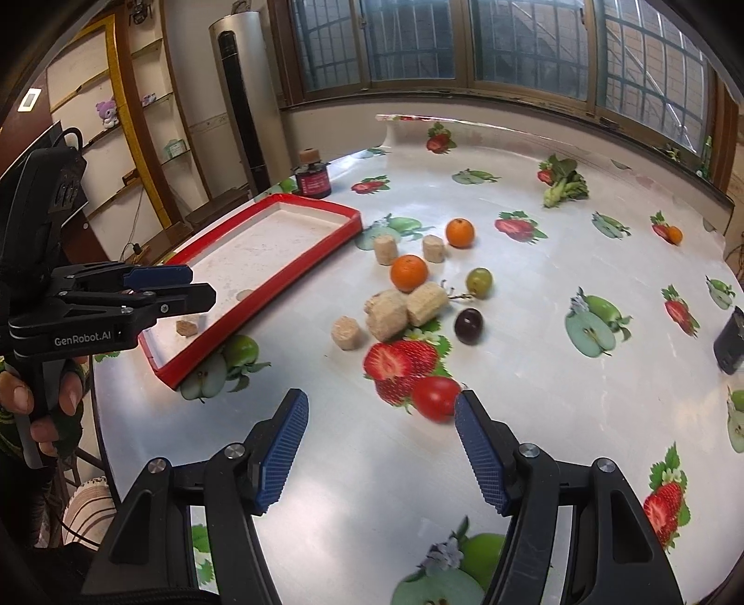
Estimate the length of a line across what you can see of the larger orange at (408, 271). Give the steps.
Actual span ≈ 3.6 cm
Opposite edges: (392, 282), (424, 261)
Span in the image = sqrt((424 - 392)^2 + (282 - 261)^2) = 38 px
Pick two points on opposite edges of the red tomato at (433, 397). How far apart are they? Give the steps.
Actual span ≈ 2.9 cm
Opposite edges: (427, 418), (441, 376)
Span in the image = sqrt((441 - 427)^2 + (418 - 376)^2) = 44 px
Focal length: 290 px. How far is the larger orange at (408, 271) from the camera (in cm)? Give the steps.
Distance from the camera = focal length * actual span / span in the image = 290 * 3.6 / 38 = 27.5 cm
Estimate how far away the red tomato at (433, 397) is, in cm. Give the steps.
Distance from the camera = focal length * actual span / span in the image = 290 * 2.9 / 44 = 19.1 cm
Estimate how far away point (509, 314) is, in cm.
24.5
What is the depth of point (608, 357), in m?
0.199
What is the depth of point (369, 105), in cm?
132.6
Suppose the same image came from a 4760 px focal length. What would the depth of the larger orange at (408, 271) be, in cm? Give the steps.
Distance from the camera = focal length * actual span / span in the image = 4760 * 3.6 / 38 = 450.9 cm
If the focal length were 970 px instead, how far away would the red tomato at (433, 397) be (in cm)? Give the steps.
Distance from the camera = focal length * actual span / span in the image = 970 * 2.9 / 44 = 63.9 cm
